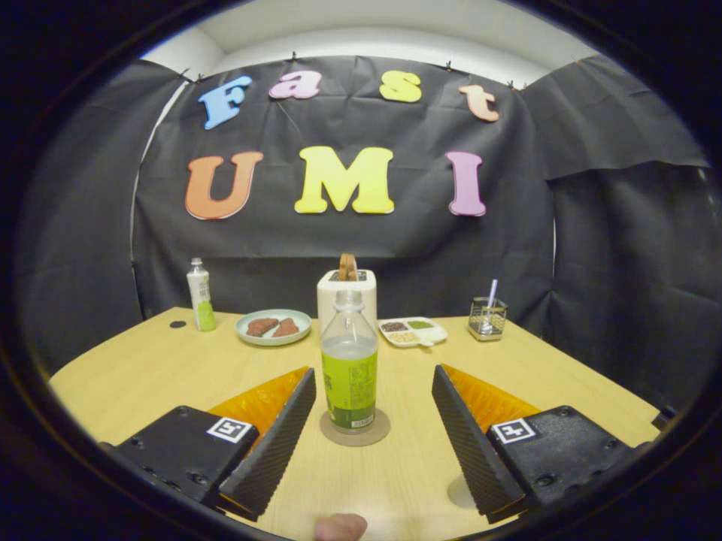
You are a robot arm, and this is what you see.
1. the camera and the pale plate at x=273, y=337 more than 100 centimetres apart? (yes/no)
no
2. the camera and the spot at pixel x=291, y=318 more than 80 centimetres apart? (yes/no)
no
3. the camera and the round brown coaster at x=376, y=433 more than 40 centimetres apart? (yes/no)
no
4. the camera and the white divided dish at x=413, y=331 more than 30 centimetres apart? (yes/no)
yes
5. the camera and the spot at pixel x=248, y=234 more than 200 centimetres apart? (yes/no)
no
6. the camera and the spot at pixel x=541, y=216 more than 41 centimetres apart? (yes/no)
yes
